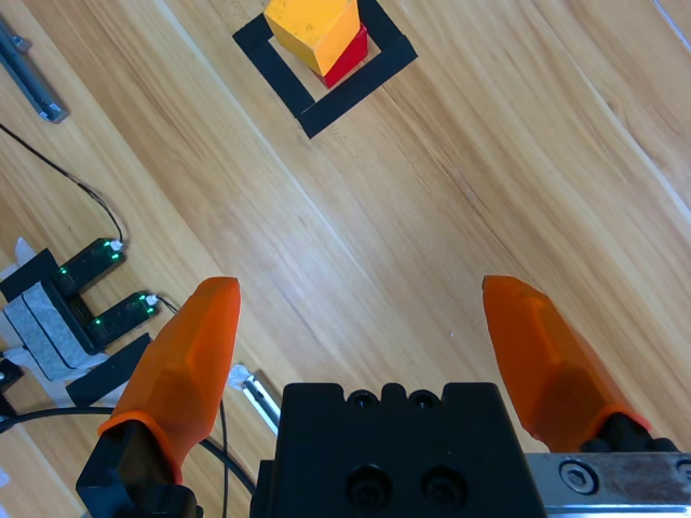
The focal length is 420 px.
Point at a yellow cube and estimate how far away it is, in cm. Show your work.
Pixel: (315, 29)
Endpoints: (276, 38), (353, 38)
Apparent size = 353 − 276 = 77 px
Physical size ≈ 4.9 cm
Distance from the camera = focal length × physical size ÷ apparent size = 420 × 4.9 ÷ 77 = 26.7 cm
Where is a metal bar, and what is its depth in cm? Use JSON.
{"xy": [17, 65], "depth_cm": 32.7}
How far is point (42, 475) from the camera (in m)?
0.361
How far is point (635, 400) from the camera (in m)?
0.319
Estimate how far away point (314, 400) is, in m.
0.079
